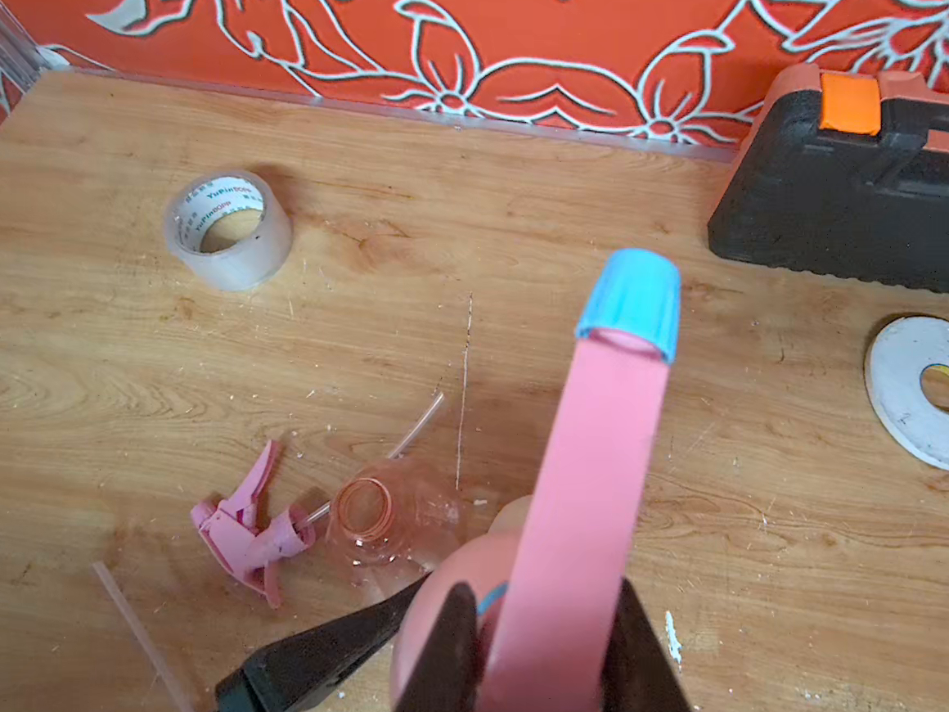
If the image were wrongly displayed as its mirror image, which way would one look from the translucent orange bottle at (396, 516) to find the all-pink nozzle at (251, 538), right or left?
right
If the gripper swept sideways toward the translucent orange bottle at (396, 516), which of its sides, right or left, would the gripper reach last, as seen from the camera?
left
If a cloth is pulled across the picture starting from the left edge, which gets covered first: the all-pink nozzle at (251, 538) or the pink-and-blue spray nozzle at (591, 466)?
the all-pink nozzle
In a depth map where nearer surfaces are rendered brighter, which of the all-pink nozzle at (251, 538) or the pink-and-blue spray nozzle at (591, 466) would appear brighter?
the pink-and-blue spray nozzle
